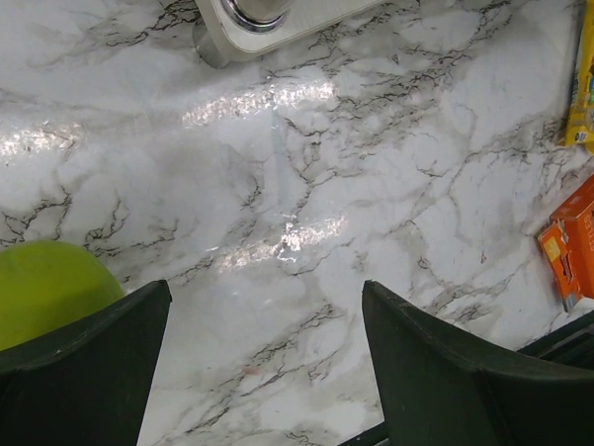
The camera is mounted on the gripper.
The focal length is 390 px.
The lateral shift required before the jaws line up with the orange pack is 272 millimetres right.
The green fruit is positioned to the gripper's left.
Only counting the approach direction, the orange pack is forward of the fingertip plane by 147 millimetres.
